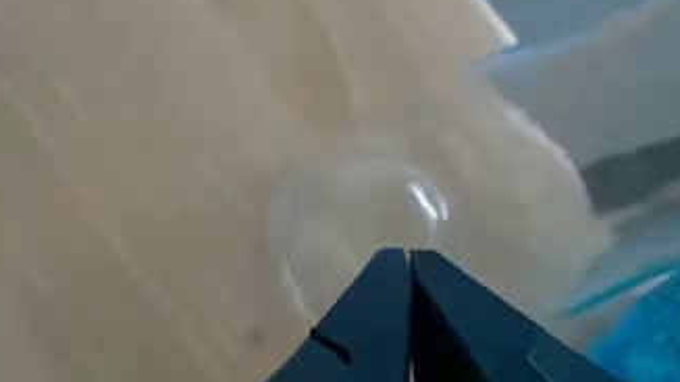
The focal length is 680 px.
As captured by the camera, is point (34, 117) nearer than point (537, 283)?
Yes

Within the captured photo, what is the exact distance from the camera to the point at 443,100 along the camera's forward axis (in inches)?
7.77

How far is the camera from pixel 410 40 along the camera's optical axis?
19.8cm

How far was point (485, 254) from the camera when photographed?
188 mm

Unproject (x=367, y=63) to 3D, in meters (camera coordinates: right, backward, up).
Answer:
(0.008, -0.192, 0.037)

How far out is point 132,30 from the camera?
0.171 metres

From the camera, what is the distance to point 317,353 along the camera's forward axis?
2.78 inches

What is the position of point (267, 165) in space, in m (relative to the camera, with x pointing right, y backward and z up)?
(-0.019, -0.175, 0.007)

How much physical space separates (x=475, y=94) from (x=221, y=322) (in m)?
0.099

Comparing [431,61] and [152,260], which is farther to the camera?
[431,61]

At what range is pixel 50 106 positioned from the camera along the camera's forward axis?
161 mm

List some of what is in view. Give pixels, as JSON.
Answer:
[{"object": "clear vase", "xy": [358, 223]}]

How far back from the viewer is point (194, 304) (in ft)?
0.531

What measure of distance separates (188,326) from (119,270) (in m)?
0.021

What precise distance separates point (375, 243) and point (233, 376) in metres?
0.049

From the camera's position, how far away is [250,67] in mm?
179

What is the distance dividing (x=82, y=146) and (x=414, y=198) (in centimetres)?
8.7

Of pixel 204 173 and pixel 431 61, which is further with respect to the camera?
pixel 431 61
